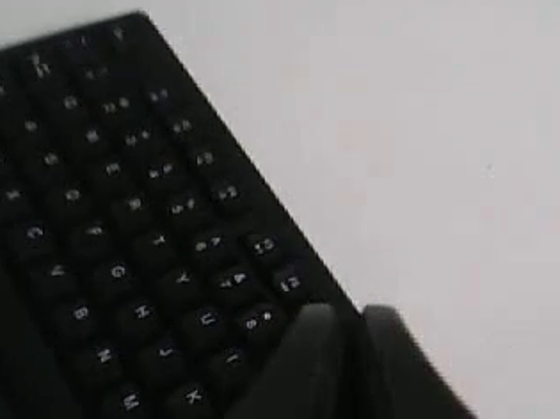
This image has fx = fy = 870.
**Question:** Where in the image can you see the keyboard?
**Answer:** (54, 242)

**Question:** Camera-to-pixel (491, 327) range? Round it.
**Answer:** It's roughly 38 cm from the lens.

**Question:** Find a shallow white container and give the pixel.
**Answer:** This image doesn't seem to have a shallow white container in it.

